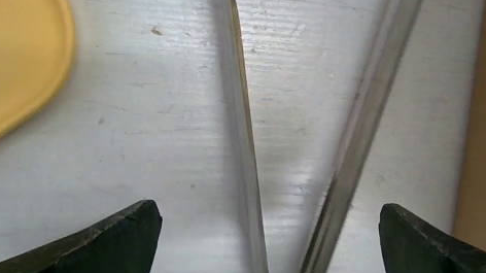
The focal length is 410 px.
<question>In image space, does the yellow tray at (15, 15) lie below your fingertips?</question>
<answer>No.</answer>
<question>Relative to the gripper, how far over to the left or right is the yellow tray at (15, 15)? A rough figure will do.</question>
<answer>4in to the left.</answer>
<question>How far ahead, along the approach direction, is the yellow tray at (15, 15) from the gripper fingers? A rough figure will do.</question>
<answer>~2in.</answer>
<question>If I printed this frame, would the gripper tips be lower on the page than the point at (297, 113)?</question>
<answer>Yes.</answer>
